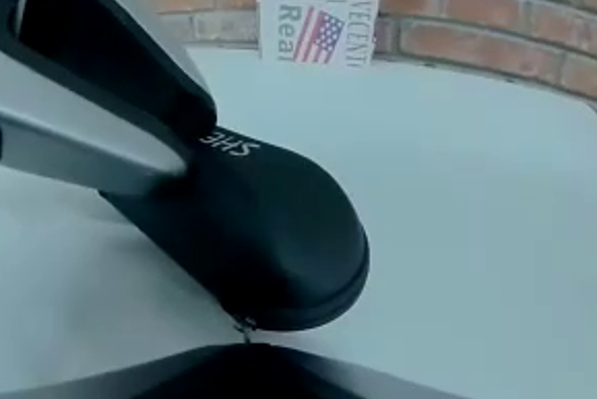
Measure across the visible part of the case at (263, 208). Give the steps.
Physical size ~ 6.3 cm
Endpoints: (198, 280), (308, 160)
Size in the image = sqrt((308 - 198)**2 + (280 - 160)**2) = 163 px
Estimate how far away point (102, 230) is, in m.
0.185
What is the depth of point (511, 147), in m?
0.232
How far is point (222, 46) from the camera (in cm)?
55.5
